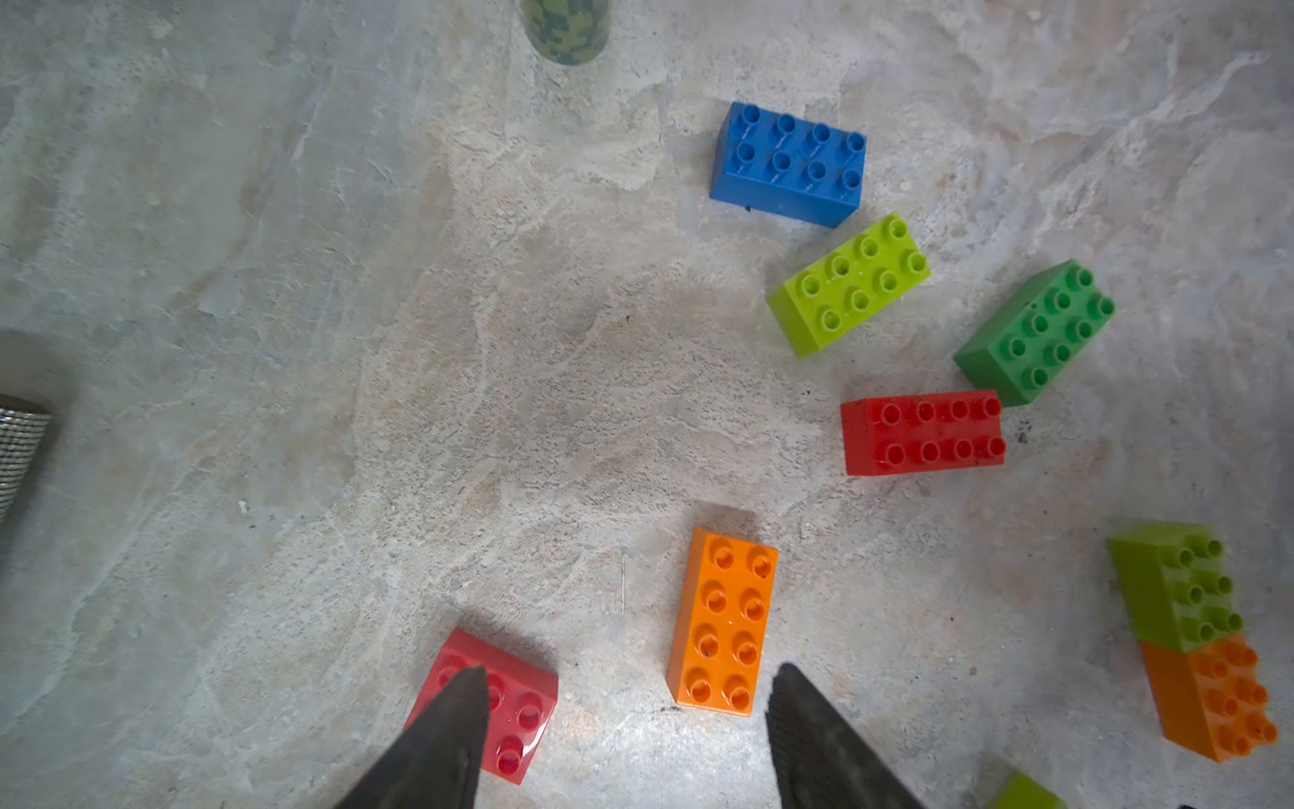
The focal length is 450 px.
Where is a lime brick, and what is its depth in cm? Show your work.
Position in the image: (873, 267)
Opposite edges: (782, 328), (915, 243)
Span in pixels = √((915 − 782)² + (328 − 243)²) = 158 px
Actual span ≈ 6.7 cm
Distance from the camera = focal length × actual span ÷ span in pixels = 450 × 6.7 ÷ 158 = 19.1 cm
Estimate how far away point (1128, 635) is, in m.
0.215
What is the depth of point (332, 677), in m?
0.175
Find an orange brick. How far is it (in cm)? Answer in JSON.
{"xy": [712, 675], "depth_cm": 17.3}
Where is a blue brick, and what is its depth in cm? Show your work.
Position in the image: (788, 164)
Opposite edges: (716, 148), (861, 182)
Span in pixels = √((861 − 716)² + (182 − 148)²) = 149 px
Actual span ≈ 6.5 cm
Distance from the camera = focal length × actual span ÷ span in pixels = 450 × 6.5 ÷ 149 = 19.6 cm
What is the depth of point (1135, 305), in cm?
23.0
